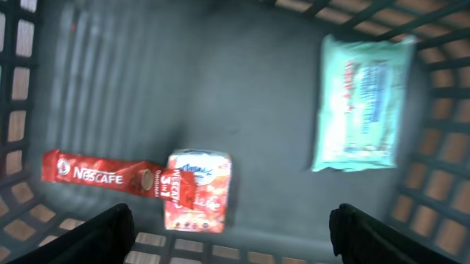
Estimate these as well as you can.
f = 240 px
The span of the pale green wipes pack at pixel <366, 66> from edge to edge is 70 millimeters.
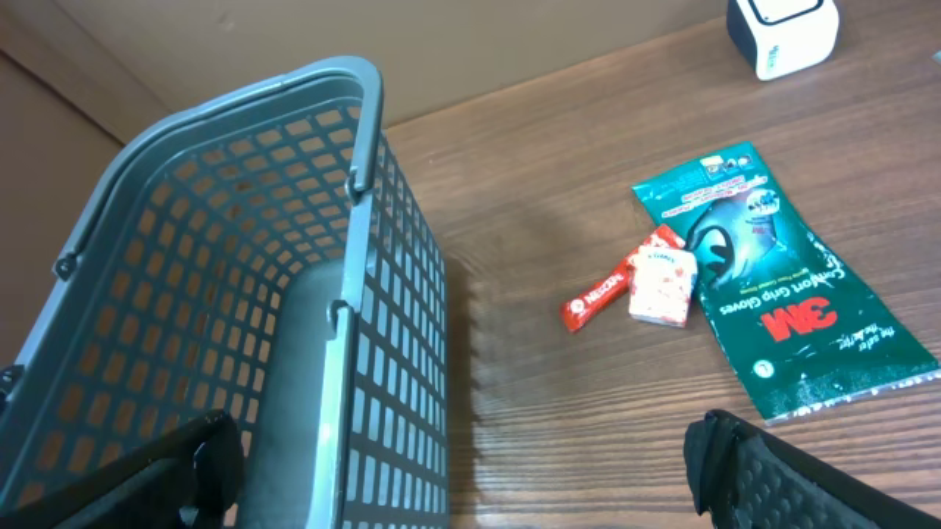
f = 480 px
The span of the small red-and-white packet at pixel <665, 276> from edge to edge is 55 millimeters.
